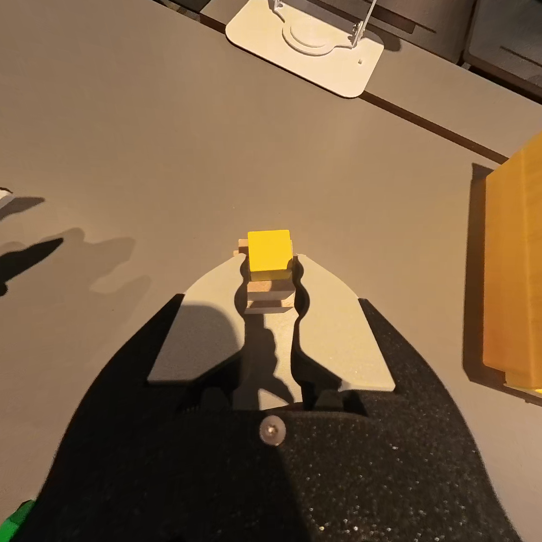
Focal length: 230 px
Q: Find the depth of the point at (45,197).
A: 23.9 cm
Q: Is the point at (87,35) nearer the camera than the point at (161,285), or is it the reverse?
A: the point at (161,285)
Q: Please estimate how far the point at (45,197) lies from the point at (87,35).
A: 24.8 cm
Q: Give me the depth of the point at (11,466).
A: 17.7 cm
